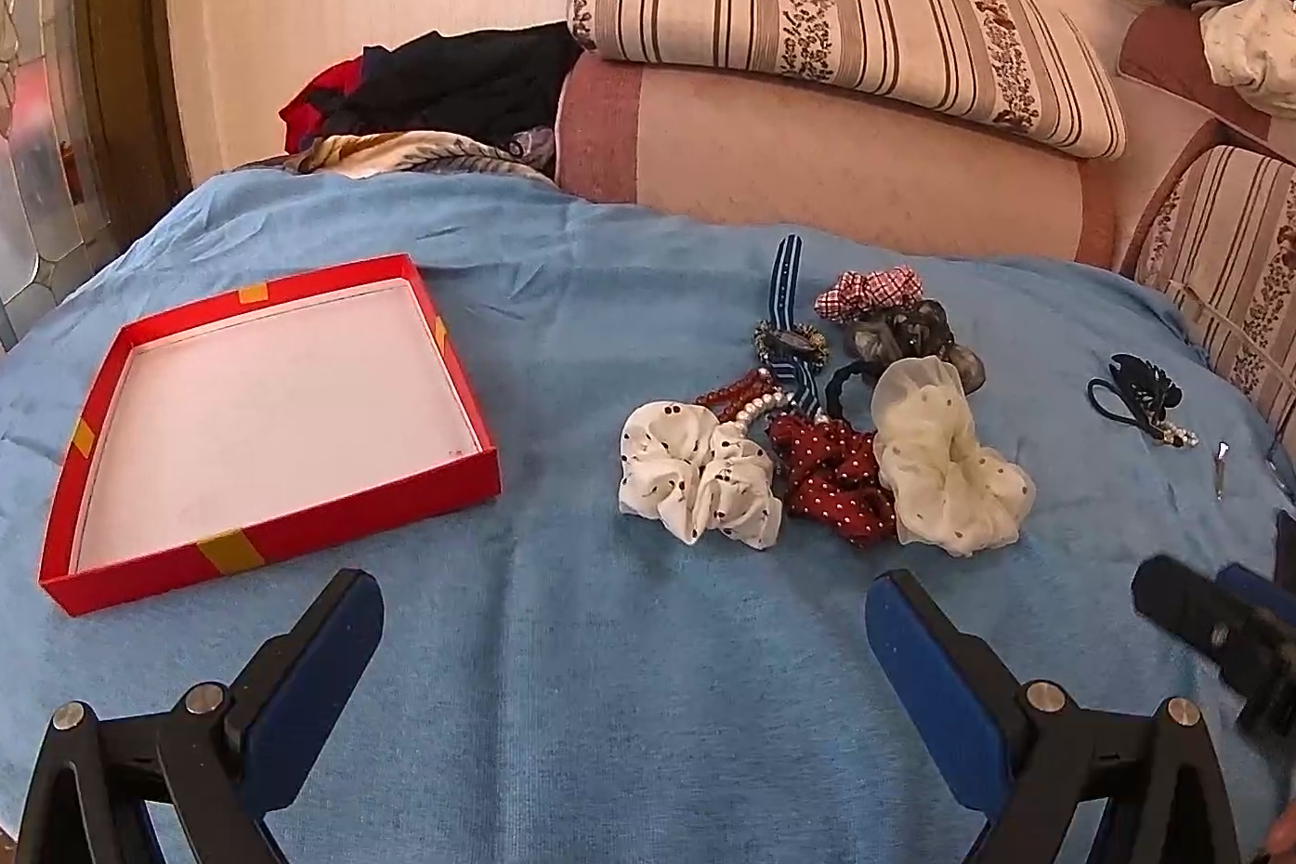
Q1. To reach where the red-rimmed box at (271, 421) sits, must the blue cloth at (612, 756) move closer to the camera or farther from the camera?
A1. farther

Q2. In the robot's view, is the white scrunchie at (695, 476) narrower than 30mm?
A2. no

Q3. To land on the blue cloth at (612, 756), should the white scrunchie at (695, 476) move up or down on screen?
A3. down

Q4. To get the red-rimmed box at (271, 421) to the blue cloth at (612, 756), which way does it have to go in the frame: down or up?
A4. down

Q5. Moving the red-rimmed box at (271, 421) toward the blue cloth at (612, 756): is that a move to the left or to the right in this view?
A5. right

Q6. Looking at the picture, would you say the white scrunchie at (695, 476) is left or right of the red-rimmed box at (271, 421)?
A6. right

